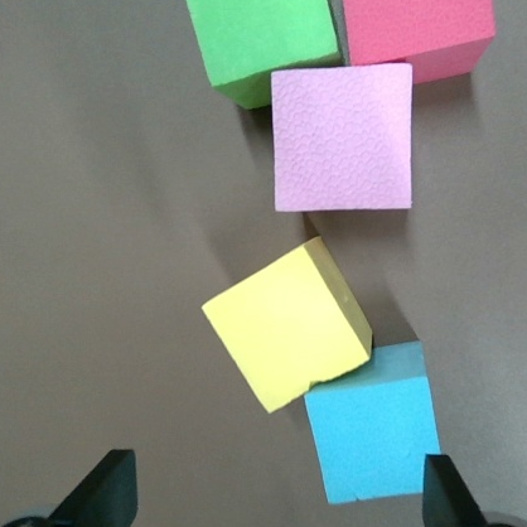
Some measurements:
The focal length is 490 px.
Left of the end effector or right of it, where's the red block at (417, 32)? Tell me briefly. Answer: Right.
whats the distance to the tilted yellow block at (286, 324) from the gripper fingers
Roughly is fine. Tell me briefly. Answer: 82 mm, roughly.
how far is the green cube at (255, 37) off the gripper centerline, left or right? Roughly is fine. Tell me briefly. Answer: Something like 14 mm left.
What move do the gripper fingers need, in their own frame, to reach the pink block at (344, 138)? Roughly is fine. Answer in a sentence. Answer: Move 24 mm right, 125 mm up and 56 mm forward.
In which direction and by how much should the end effector translate sideways to align with the blue block at (371, 421)? Roughly is fine. Tell me briefly. Answer: Probably 39 mm right.
How much farther forward along the gripper's pointing direction is the green cube at (255, 37) than the fingertips? Roughly is fine. Answer in a sentence. Answer: The green cube at (255, 37) is 61 mm ahead.
Depth of the red block at (417, 32) from the viewer? Roughly is fine. Answer in a sentence. Answer: Its depth is about 201 mm.
